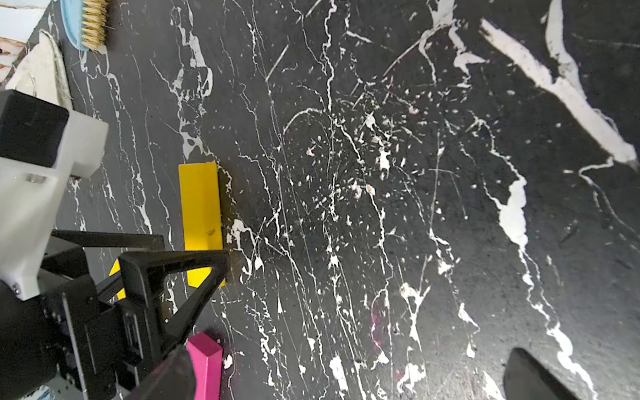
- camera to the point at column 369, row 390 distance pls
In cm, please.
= 21.4
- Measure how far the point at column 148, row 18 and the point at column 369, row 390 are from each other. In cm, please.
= 32.8
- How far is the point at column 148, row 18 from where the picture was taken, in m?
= 0.311
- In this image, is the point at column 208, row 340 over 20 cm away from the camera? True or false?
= True
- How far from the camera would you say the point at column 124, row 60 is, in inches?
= 13.6
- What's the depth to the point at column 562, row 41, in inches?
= 5.0
